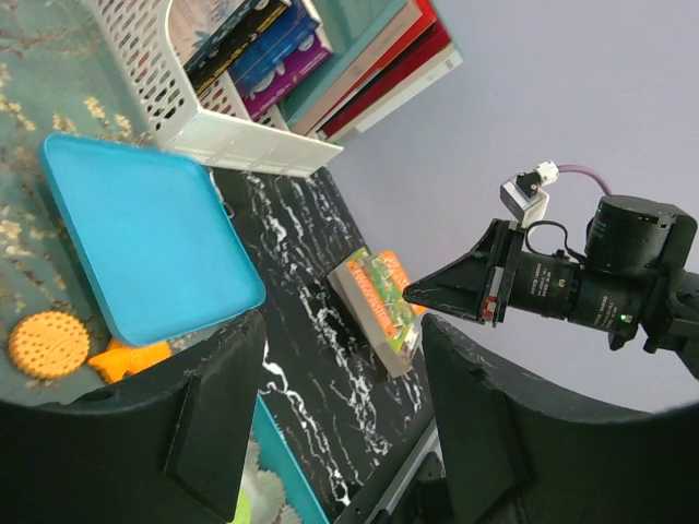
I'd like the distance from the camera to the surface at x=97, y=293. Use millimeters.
324

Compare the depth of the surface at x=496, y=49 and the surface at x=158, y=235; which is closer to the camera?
surface at x=158, y=235

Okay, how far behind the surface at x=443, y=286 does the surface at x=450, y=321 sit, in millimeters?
397

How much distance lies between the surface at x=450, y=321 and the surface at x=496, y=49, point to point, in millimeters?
499

